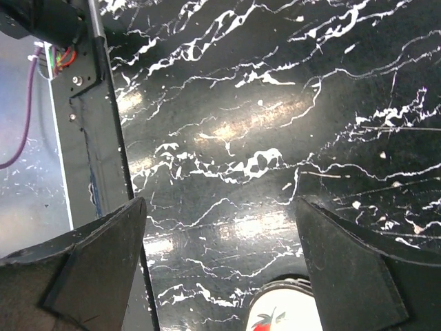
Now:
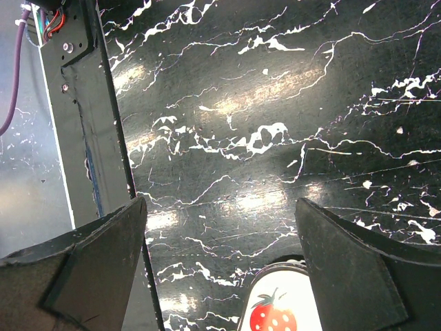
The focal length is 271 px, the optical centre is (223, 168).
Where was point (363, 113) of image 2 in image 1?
[349, 139]
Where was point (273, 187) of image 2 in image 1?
[270, 208]
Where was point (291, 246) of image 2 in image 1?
[288, 265]
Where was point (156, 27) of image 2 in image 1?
[160, 63]
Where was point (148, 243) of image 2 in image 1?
[149, 265]
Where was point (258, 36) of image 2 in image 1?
[252, 72]
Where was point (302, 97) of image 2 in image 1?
[294, 126]
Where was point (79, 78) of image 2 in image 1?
[86, 108]
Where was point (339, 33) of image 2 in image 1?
[325, 69]
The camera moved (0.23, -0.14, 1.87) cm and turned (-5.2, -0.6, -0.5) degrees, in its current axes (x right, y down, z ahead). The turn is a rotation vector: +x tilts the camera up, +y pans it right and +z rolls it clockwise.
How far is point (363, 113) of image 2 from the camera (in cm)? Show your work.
In image 1: (349, 139)
Lens distortion: small
With the camera's turn undone = (349, 139) rotated by (5.2, 0.6, 0.5) degrees = (355, 115)
Parallax in x = 355 − 363 = -8 px, too small to triangulate
Depth ≈ 22.2 cm
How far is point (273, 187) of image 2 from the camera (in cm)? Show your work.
In image 1: (270, 208)
Lens distortion: small
With the camera's turn undone = (270, 208) rotated by (5.2, 0.6, 0.5) degrees = (272, 184)
Parallax in y = 184 − 187 = -3 px, too small to triangulate
Depth ≈ 26.0 cm
